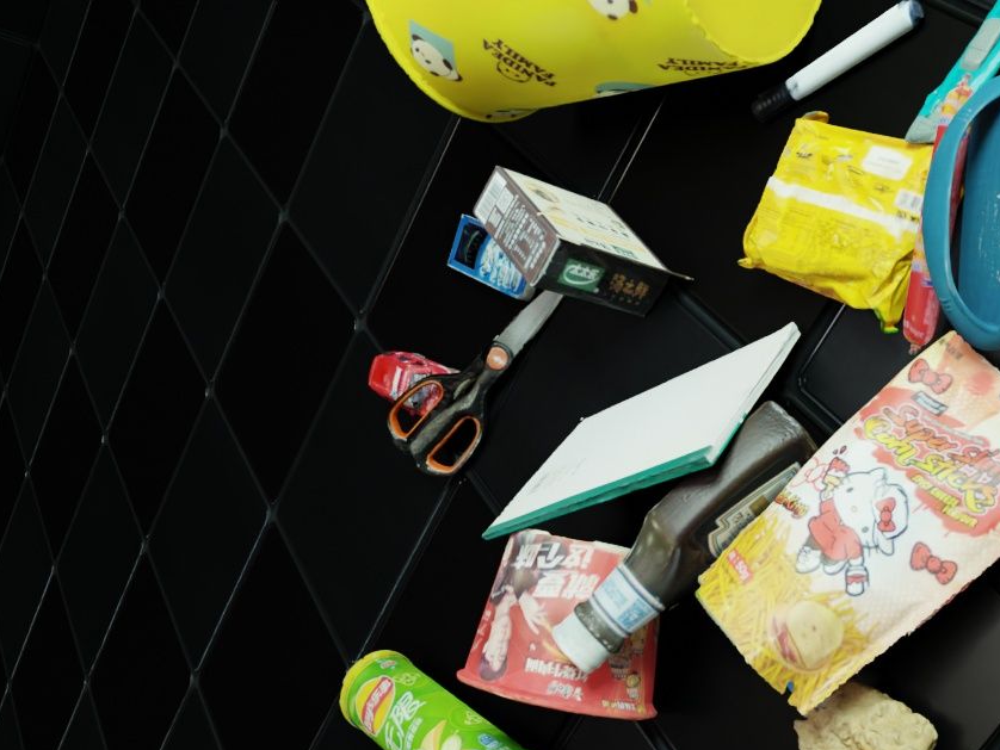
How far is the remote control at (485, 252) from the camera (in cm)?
94.7
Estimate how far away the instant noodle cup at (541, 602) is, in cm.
74.7
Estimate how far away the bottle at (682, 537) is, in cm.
66.7
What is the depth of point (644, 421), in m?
0.722
